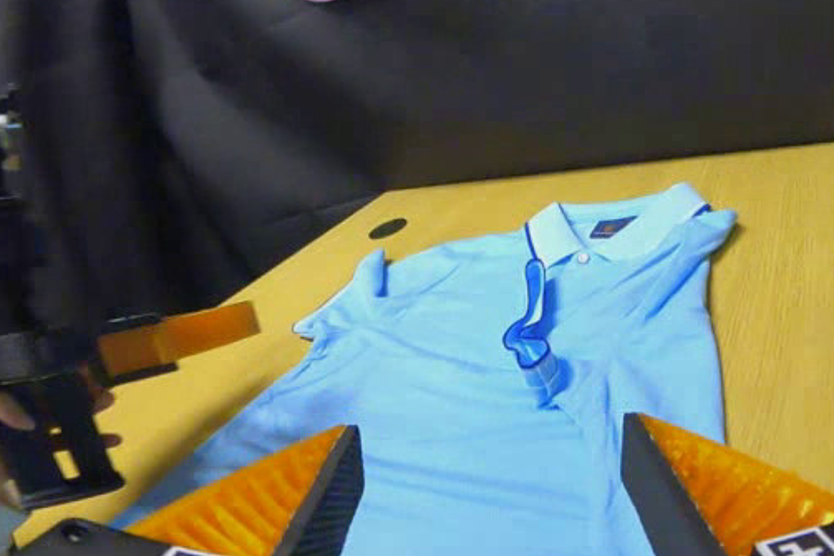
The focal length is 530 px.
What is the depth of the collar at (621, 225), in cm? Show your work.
Physical size: about 15.5 cm
Endpoints: (529, 241), (699, 213)
Apparent size = sqrt((699 - 529)^2 + (241 - 213)^2) = 172 px
Depth = focal length * physical size / apparent size = 530 * 15.5 / 172 = 47.8 cm
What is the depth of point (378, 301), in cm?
47.2
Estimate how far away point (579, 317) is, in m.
0.352
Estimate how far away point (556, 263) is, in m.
0.442
